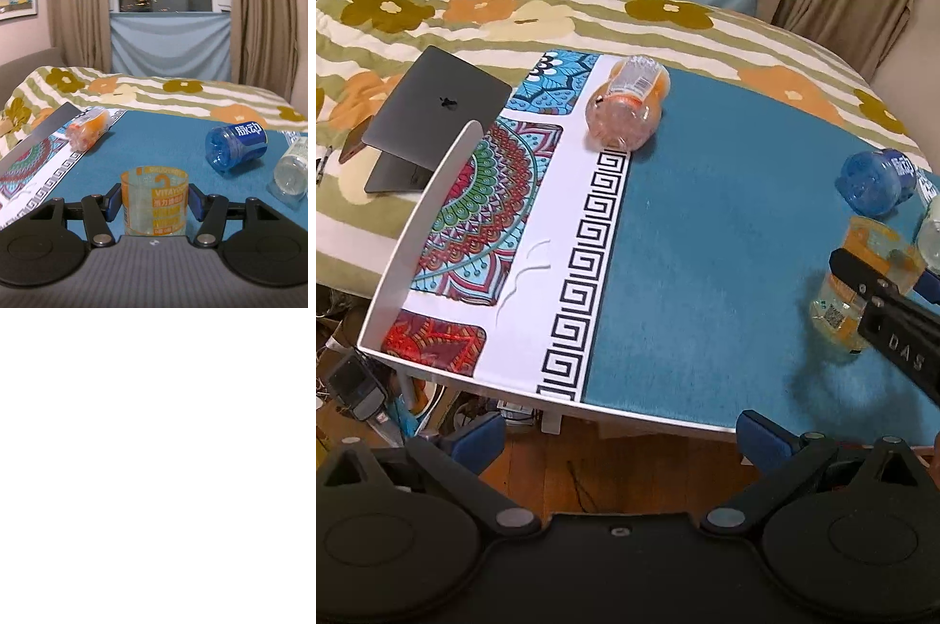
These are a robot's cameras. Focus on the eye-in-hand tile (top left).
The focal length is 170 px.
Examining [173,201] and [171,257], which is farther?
[173,201]

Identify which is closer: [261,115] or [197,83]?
[261,115]

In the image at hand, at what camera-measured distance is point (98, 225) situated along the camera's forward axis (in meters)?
0.07

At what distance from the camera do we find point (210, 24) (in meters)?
1.13

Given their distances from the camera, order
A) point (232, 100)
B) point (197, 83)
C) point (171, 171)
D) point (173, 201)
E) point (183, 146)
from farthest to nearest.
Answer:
point (197, 83) > point (232, 100) > point (183, 146) > point (171, 171) > point (173, 201)

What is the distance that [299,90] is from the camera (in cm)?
91.7

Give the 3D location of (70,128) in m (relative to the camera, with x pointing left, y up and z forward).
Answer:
(0.143, 0.043, 0.280)

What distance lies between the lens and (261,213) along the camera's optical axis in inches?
3.01

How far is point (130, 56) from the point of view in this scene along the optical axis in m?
1.47

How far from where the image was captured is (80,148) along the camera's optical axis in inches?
11.65

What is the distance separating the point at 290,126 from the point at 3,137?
59.15 inches

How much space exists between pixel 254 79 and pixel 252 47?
10.87 inches

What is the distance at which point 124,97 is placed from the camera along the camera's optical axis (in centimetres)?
97.9

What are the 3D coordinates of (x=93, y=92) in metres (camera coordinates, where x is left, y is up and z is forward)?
(0.422, 0.423, 1.117)

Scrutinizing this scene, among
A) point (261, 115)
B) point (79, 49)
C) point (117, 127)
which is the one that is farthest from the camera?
point (79, 49)

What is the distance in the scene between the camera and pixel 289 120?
27.58 inches

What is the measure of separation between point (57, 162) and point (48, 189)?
65 mm

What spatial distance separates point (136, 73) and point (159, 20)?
571 millimetres

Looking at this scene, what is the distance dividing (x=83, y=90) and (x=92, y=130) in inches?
39.52

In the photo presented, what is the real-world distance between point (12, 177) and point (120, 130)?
243 millimetres

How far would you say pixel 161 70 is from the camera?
149.7cm

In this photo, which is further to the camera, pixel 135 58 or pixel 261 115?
pixel 135 58

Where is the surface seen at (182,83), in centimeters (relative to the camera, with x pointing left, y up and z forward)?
(-18.5, 45.7, 107.8)
